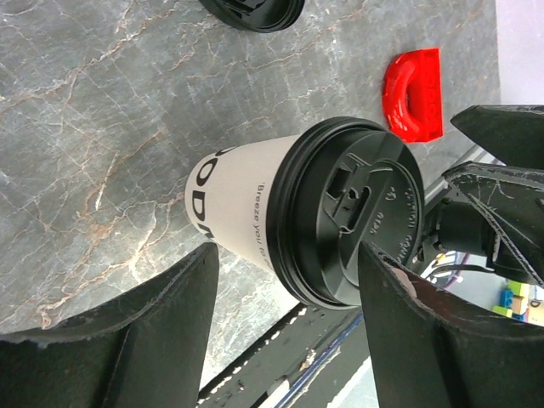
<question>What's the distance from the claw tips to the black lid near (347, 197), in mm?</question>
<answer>33</answer>
